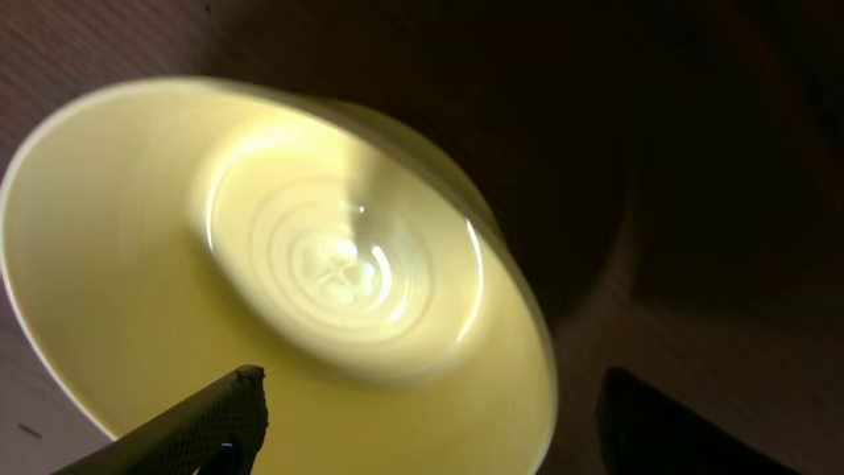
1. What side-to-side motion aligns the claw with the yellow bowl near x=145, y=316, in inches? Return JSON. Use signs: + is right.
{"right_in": -3.1}
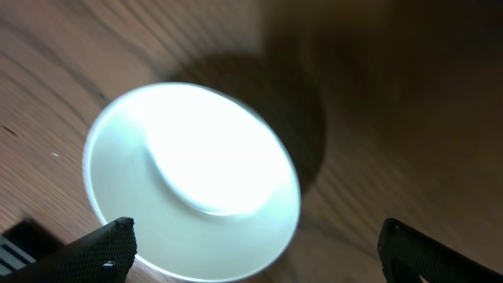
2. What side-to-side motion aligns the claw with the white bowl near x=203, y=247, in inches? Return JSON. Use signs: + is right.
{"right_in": -1.3}
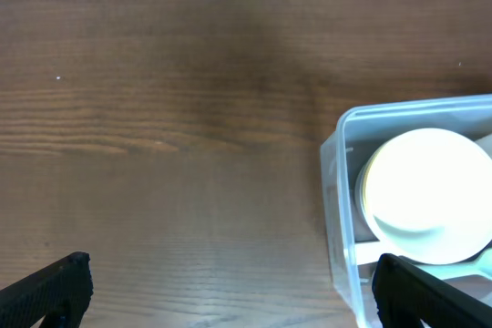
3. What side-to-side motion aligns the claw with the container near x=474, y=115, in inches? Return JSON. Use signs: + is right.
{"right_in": 8.3}
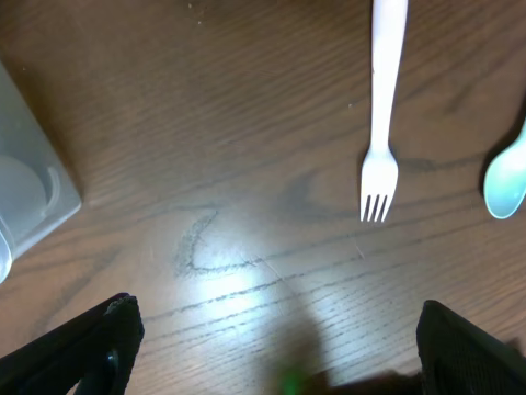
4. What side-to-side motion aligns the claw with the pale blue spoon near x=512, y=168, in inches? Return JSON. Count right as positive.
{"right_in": 6.5}
